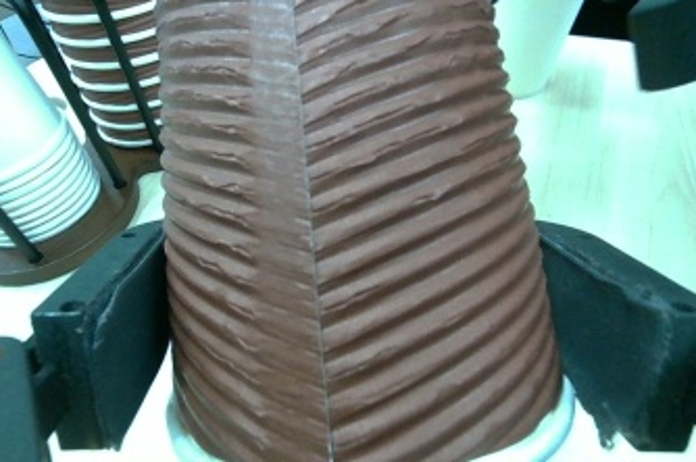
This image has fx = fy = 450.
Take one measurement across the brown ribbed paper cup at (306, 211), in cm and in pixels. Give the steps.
True size ≈ 5.8 cm
Opposite edges: (168, 217), (528, 202)
Size in pixels = sqrt((528 - 168)^2 + (217 - 202)^2) = 360 px
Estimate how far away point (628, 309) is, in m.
0.065
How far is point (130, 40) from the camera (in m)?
0.251
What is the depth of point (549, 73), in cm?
32.1
